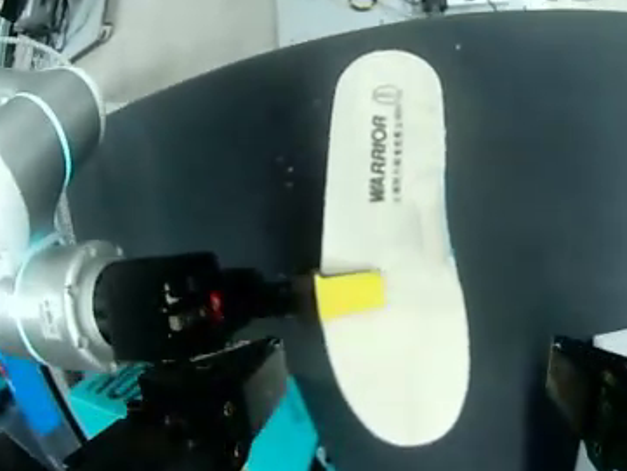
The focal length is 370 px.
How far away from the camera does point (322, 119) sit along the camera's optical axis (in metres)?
0.377

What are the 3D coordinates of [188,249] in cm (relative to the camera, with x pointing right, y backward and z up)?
(-17.3, -48.4, -2.0)

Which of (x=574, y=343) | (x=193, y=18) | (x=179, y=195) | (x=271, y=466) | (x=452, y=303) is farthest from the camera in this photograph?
(x=193, y=18)

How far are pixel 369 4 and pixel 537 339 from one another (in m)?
0.977

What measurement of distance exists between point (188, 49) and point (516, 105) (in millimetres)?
1309

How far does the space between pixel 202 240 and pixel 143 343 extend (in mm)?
281

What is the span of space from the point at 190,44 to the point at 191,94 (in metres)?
1.029

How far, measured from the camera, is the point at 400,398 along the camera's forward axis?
20.2 centimetres

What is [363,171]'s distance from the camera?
206 millimetres

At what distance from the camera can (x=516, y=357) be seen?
36.4 centimetres

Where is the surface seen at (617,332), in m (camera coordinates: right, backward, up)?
(0.343, -0.309, -0.123)

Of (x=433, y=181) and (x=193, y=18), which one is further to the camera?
(x=193, y=18)

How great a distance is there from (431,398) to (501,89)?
0.289 m

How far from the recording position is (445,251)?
0.195 meters

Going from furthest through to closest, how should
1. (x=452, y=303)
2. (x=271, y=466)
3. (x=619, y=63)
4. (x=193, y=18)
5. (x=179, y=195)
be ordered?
(x=193, y=18), (x=179, y=195), (x=271, y=466), (x=619, y=63), (x=452, y=303)

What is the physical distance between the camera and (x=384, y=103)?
0.665 ft

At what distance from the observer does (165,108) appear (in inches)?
17.77

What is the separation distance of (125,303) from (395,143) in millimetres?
186

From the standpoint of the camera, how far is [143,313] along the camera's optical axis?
0.640 feet

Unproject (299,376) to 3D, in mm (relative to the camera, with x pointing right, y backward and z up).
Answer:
(-26, -471, -187)

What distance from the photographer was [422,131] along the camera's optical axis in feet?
0.646

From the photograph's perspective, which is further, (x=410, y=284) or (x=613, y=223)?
(x=613, y=223)

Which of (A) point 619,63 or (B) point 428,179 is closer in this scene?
(B) point 428,179
